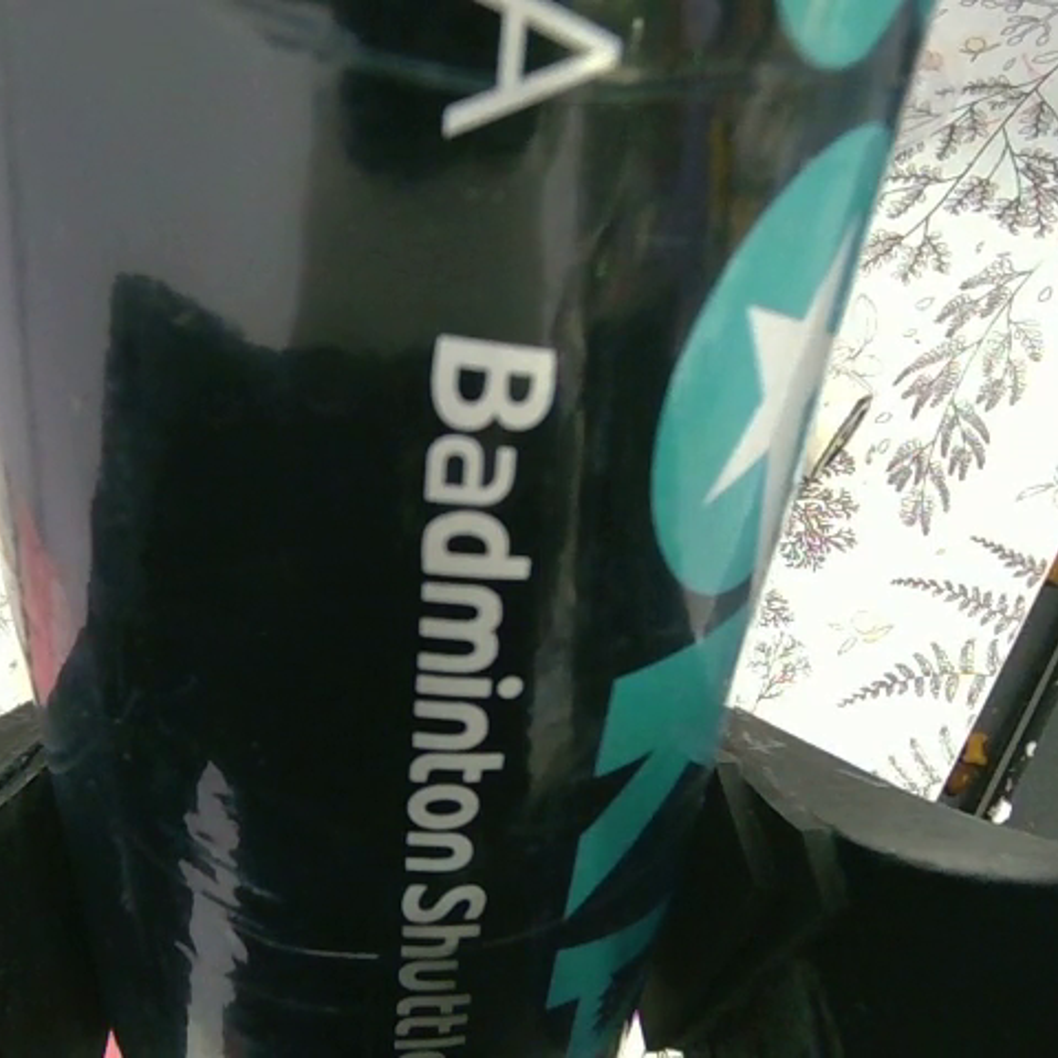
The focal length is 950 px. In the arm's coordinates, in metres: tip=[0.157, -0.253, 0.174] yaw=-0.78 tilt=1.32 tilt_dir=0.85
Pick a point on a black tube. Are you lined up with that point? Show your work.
Black tube: pixel (371, 406)
Where the gripper would land, going straight down: (392, 658)
Offset right in the picture ~ 0.024 m (measured in the arm's xy plane; from this camera angle, the point appears left of the landing spot)
Offset up in the picture ~ -0.017 m (measured in the arm's xy plane; from this camera angle, the point appears above the landing spot)
Picture right, in the arm's axes = (cos(yaw), sin(yaw)) = (cos(-0.78), sin(-0.78)) = (0.711, -0.703)
Picture up, in the arm's axes = (-sin(yaw), cos(yaw)) = (0.703, 0.711)
Move = offset right * picture right + offset up * picture up = 0.024 * (0.711, -0.703) + (-0.017) * (0.703, 0.711) = (0.005, -0.029) m
Target = tip + move = (0.157, -0.253) + (0.005, -0.029) = (0.162, -0.282) m
Length of the move = sqrt(0.005**2 + (-0.029)**2) = 0.029 m
Lined up (within 0.02 m)? 0.029 >= 0.02, so no
